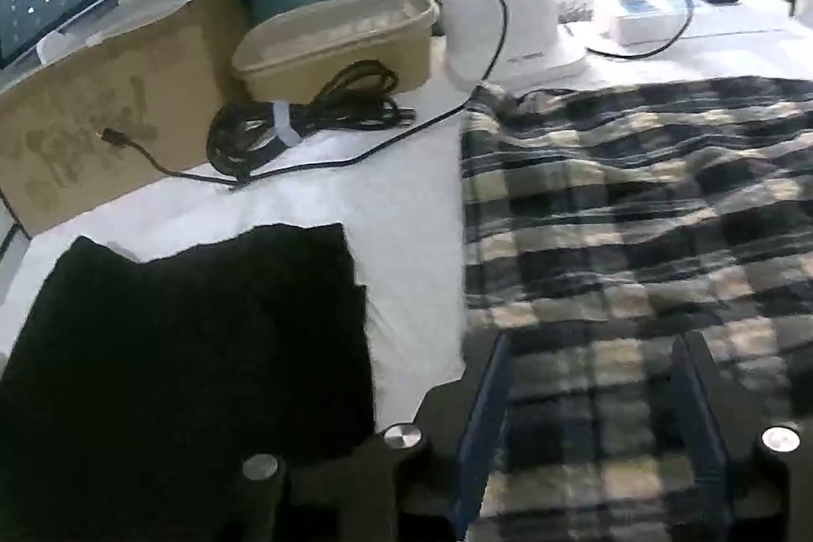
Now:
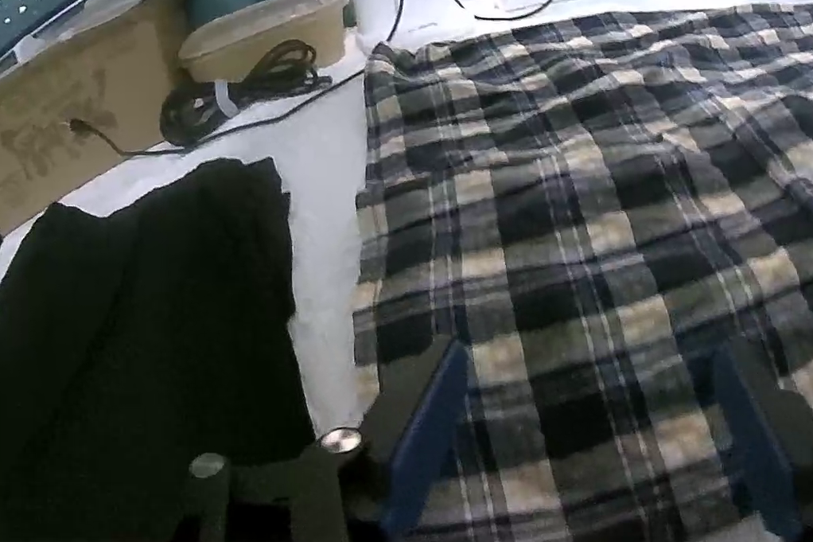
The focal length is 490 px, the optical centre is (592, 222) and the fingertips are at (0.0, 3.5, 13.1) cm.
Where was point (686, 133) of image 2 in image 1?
out of view
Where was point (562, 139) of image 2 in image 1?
[707, 269]
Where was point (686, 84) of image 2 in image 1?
out of view
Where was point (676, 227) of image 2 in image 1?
out of view
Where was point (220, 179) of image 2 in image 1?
[279, 255]
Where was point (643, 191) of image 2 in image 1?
out of view
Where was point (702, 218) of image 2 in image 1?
out of view
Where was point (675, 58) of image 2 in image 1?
out of view
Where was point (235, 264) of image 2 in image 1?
[301, 363]
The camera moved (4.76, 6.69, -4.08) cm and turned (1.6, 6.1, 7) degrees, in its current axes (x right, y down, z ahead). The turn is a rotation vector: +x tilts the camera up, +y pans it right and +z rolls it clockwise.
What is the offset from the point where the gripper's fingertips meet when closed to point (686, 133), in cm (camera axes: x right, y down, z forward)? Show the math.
Same point in image 1: out of view, so can't triangulate
Estimated depth: about 22.8 cm
Right of the camera: about 4.5 cm
Down from the camera: about -4.3 cm
Offset = (right, down, depth) - fingertips = (4.5, -4.3, 22.8) - (0.0, 3.5, 13.1) = (4.5, -7.8, 9.7) cm
Is that point where the fingertips would close? no
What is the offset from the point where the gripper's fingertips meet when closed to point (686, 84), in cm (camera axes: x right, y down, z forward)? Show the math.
Same point in image 1: out of view, so can't triangulate
Estimated depth: about 28.4 cm
Right of the camera: about 5.7 cm
Down from the camera: about -8.3 cm
Offset = (right, down, depth) - fingertips = (5.7, -8.3, 28.4) - (0.0, 3.5, 13.1) = (5.7, -11.8, 15.3) cm
Is that point where the fingertips would close? no
